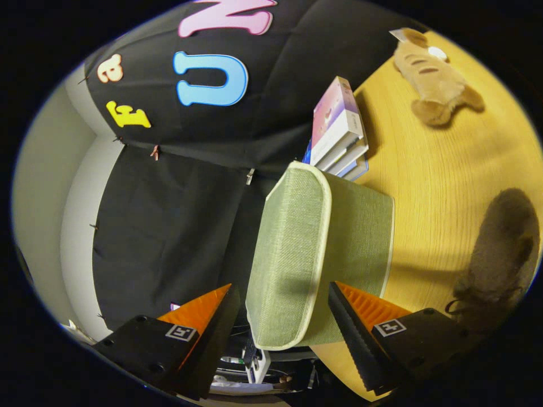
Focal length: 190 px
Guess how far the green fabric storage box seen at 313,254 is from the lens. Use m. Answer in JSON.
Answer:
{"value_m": 0.198}
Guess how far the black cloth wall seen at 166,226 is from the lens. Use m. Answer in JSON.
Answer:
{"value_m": 0.999}
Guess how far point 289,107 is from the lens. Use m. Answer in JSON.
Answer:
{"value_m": 0.645}
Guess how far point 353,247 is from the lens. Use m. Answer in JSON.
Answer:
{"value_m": 0.221}
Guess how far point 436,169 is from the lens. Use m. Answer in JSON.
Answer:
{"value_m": 0.172}
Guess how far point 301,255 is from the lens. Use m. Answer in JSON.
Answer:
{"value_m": 0.197}
